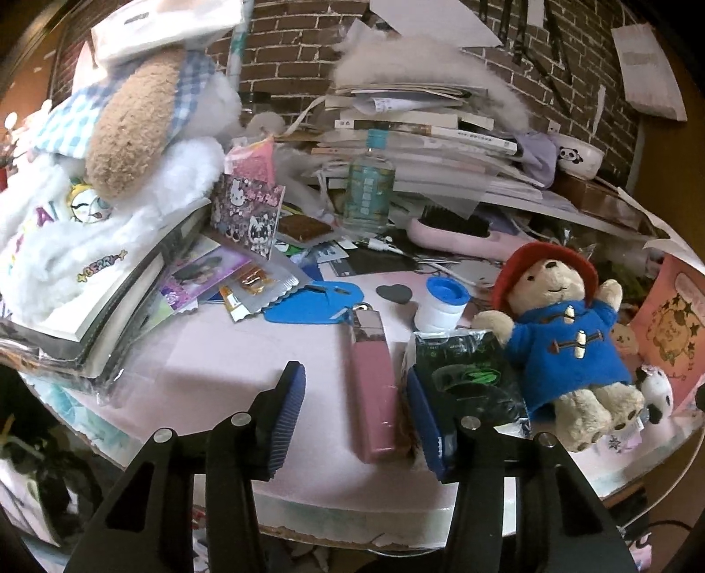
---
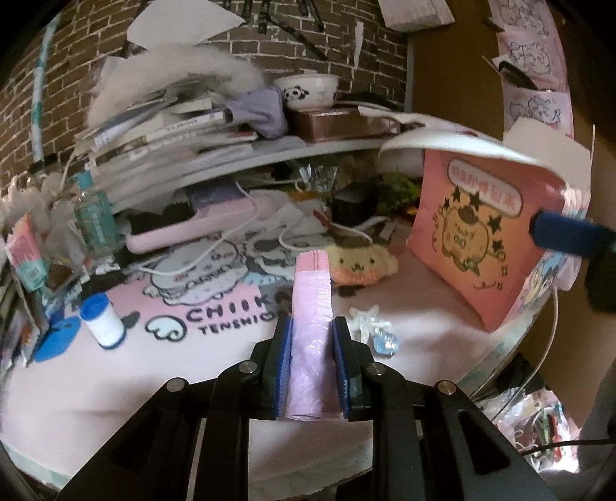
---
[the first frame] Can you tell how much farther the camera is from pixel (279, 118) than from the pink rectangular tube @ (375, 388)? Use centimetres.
24.2
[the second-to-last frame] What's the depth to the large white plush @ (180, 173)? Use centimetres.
13.7
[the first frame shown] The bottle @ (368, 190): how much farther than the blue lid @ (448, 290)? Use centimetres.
11.1
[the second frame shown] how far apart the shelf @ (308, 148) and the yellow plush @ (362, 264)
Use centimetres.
19.3
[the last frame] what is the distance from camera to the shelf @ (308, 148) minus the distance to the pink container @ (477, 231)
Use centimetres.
14.2
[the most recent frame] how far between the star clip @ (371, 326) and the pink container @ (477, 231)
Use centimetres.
11.7
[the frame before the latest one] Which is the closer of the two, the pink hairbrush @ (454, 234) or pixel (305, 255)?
pixel (305, 255)
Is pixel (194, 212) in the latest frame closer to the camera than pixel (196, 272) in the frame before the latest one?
no
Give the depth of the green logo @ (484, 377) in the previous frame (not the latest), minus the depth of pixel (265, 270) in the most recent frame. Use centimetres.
-10.4
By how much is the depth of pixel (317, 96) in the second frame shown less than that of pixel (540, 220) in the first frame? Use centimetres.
5.2
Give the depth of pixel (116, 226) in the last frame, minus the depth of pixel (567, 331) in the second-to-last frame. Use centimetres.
11.5
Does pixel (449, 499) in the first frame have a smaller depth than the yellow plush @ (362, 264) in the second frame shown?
yes
